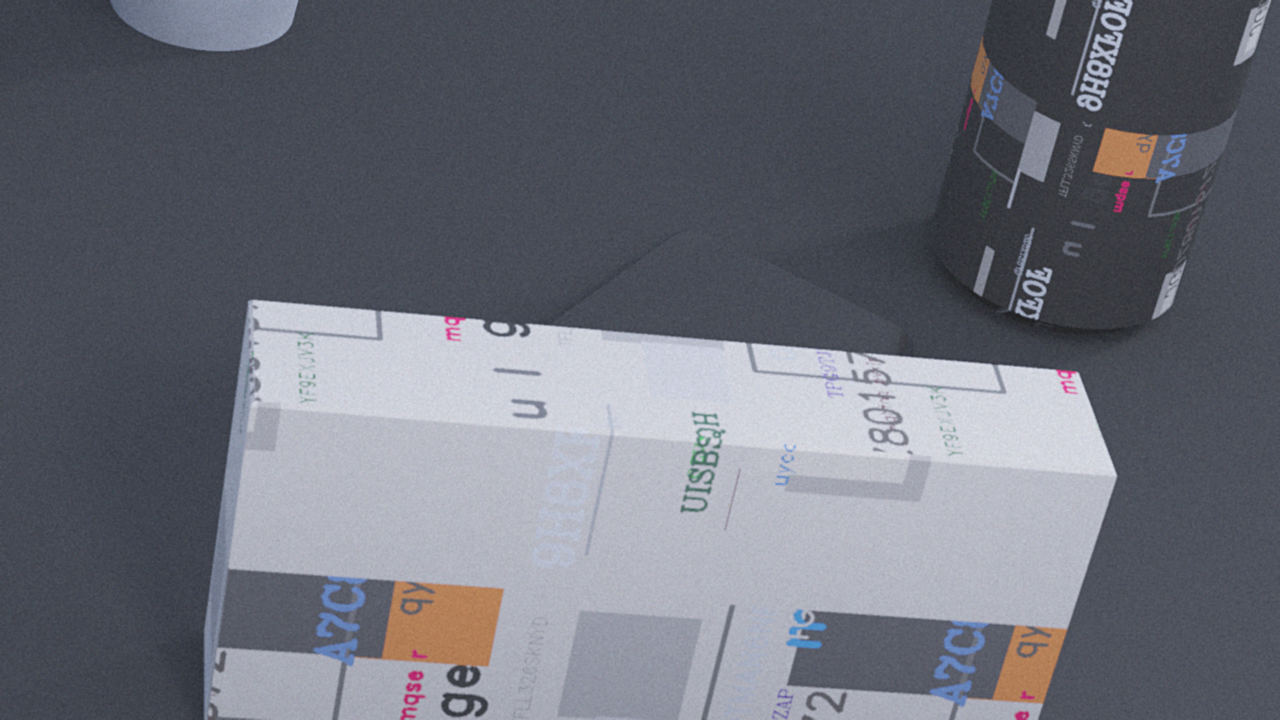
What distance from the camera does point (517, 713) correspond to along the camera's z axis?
703 millimetres

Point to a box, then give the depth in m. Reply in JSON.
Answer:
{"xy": [638, 527], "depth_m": 0.677}

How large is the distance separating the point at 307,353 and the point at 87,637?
0.326 feet

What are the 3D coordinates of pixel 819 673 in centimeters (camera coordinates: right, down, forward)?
(3.9, 6.8, 70.5)

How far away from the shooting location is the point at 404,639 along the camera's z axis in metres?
0.687

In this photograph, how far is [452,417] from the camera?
65.6 centimetres

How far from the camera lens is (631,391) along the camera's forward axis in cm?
67.5

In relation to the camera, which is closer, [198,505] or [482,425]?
[482,425]

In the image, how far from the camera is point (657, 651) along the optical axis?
69.7 cm

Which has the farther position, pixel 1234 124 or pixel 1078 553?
pixel 1234 124

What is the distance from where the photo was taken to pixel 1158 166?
862 millimetres

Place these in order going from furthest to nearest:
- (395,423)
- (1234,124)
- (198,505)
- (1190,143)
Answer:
(1234,124)
(1190,143)
(198,505)
(395,423)

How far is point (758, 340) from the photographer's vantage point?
0.852m

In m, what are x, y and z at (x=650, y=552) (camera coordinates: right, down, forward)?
(0.002, 0.040, 0.681)

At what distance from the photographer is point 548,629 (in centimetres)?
69.0

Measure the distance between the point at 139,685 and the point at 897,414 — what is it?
0.576 feet

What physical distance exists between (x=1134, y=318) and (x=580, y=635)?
10.23 inches

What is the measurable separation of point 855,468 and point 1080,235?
0.719 ft
